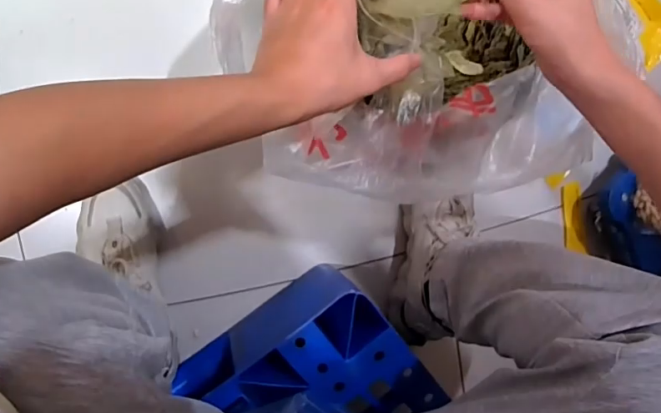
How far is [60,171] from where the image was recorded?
210 millimetres

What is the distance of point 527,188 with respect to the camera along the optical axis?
77.7cm

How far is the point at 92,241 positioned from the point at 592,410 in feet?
1.801

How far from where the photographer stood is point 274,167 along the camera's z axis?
0.506 meters

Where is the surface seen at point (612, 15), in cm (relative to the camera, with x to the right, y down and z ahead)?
(48.6, -31.7, 74.2)

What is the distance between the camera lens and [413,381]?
617 millimetres

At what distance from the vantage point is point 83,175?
226mm

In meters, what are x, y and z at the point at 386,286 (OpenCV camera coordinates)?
(0.079, 0.115, 0.729)

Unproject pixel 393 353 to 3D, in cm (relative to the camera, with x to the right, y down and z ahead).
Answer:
(7.2, 17.7, 59.2)

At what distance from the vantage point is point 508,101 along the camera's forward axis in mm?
582

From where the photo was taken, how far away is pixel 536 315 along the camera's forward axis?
426 mm

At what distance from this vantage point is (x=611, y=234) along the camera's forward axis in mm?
752

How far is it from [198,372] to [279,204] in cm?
25.9

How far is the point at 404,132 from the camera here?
1.718 feet

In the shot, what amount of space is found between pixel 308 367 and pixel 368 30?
375 millimetres

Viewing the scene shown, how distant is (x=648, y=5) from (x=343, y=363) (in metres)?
0.818
